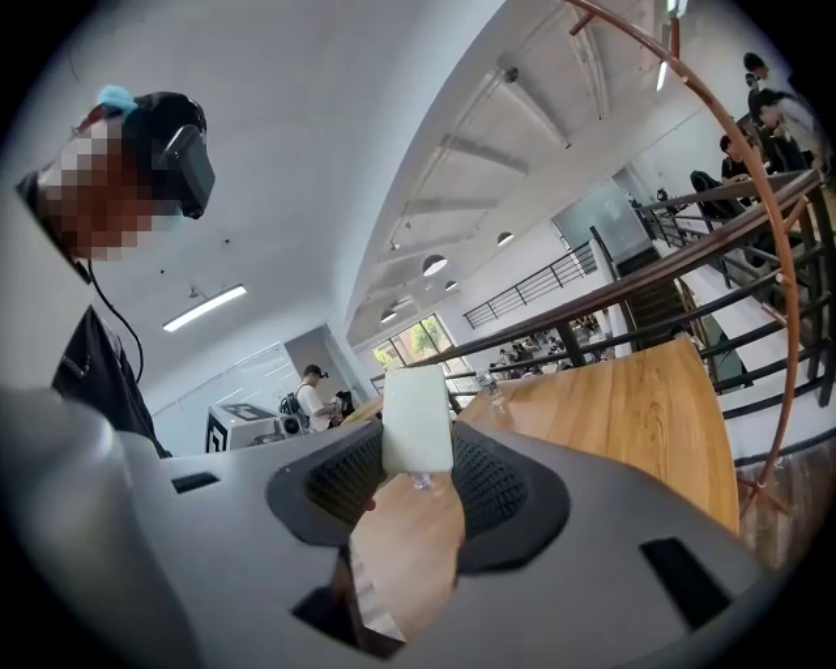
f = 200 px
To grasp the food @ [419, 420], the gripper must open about 1.5 inches.
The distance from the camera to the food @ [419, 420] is 4.0 inches.
